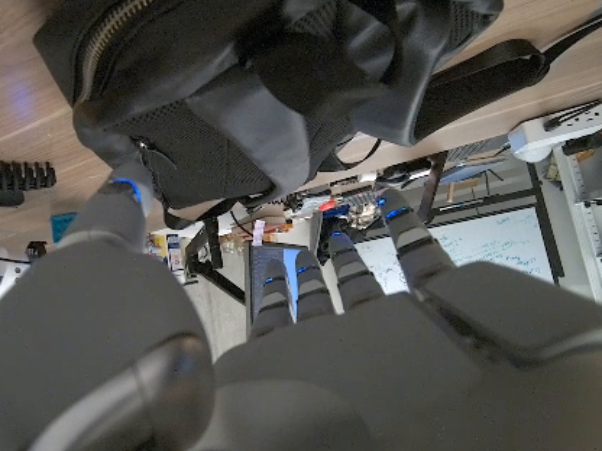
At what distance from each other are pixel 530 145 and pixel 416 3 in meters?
0.73

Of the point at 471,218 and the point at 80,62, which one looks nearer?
the point at 80,62

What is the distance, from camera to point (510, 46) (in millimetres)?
431

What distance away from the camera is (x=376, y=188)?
134.5cm

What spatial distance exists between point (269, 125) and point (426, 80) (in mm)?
100

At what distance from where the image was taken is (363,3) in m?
0.17

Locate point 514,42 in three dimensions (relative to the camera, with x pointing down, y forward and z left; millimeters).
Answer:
(-197, 433, -245)

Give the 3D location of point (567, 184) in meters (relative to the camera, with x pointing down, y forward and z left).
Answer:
(-0.222, 2.250, -1.580)

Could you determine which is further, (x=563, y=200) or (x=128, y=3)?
(x=563, y=200)

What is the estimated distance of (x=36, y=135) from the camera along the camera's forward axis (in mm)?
347

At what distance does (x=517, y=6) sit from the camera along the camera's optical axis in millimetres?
371

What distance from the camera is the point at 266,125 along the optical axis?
222 mm

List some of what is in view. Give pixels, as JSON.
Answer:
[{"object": "backpack", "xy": [262, 68]}]

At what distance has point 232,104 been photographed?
18.6 cm

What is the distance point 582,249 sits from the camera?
2173 millimetres

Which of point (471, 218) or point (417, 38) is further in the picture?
point (471, 218)

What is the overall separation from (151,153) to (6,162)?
9.34 inches

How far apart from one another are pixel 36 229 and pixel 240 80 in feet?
2.60
